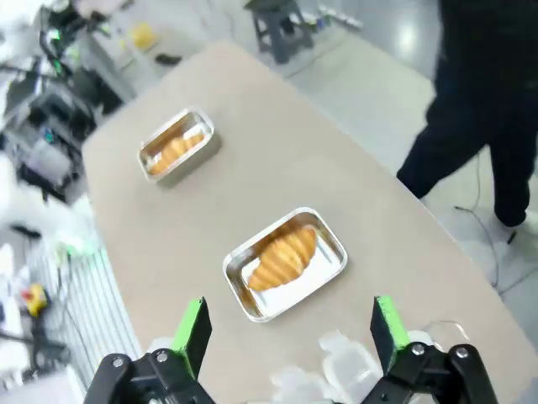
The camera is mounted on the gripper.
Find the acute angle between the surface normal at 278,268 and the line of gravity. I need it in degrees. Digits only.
26
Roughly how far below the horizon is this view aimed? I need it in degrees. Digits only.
60
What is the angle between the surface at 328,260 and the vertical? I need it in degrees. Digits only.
87
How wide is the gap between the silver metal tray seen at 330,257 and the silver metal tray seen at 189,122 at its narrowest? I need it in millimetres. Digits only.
240
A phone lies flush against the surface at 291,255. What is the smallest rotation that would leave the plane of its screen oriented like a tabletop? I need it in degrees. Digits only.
22
